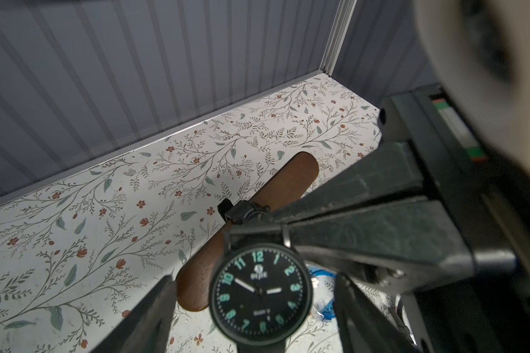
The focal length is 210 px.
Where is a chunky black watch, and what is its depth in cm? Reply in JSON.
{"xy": [260, 287], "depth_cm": 7.7}
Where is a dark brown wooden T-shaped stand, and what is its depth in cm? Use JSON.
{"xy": [285, 187], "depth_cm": 28.4}
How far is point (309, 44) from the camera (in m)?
0.707
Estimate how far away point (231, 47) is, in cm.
53.7
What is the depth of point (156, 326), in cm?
8.0
